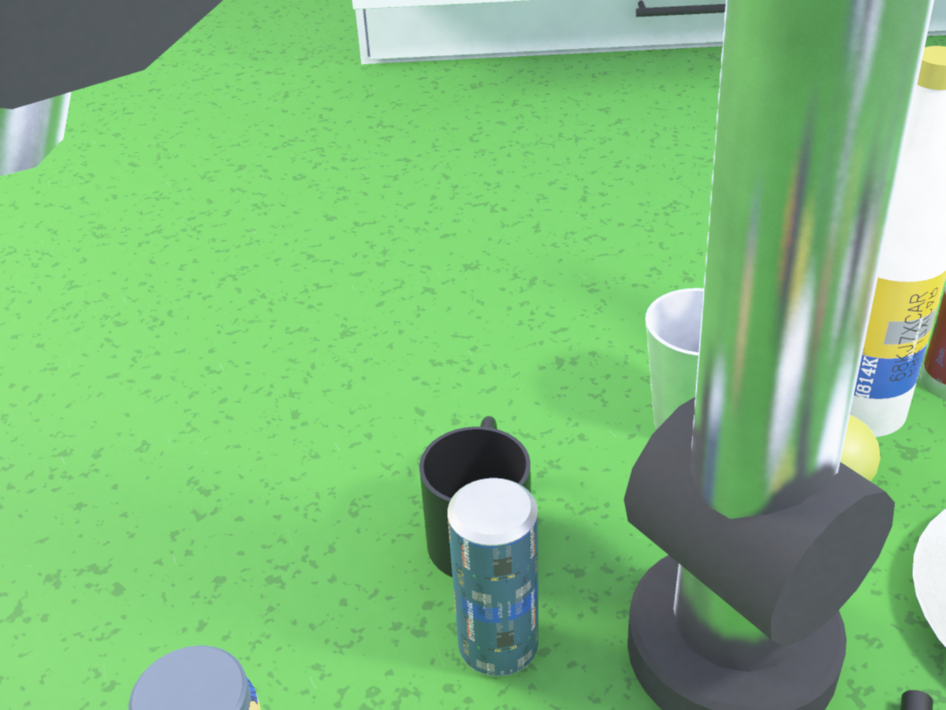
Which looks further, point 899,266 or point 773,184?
point 899,266

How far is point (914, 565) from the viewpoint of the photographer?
737 millimetres

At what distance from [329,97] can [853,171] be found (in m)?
1.034

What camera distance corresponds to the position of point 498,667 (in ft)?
2.280

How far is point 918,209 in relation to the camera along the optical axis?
74.3 cm

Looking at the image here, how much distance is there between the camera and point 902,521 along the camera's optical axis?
79.5 cm

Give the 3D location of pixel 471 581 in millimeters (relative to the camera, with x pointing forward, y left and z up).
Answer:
(648, 1, -134)

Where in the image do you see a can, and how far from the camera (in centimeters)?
(495, 575), 63.9 centimeters

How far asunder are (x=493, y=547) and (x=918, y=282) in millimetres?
373

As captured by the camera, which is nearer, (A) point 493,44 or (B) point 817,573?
(B) point 817,573

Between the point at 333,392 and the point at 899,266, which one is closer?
the point at 899,266

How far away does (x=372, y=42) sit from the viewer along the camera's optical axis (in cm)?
143.1

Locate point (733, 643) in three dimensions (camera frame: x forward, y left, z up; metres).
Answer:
(0.647, -0.154, -0.171)

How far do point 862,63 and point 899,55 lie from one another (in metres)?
0.017

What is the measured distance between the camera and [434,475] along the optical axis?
0.780 metres

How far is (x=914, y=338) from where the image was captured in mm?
806

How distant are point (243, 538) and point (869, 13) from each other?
57.8cm

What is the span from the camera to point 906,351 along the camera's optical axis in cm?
81.1
